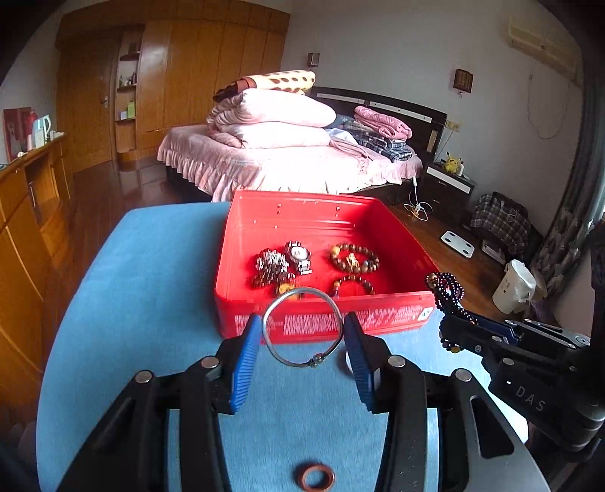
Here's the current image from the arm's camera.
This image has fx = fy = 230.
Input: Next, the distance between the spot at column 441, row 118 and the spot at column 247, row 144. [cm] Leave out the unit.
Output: 206.1
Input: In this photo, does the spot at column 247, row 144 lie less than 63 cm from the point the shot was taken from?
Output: no
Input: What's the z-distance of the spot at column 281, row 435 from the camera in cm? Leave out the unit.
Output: 15.1
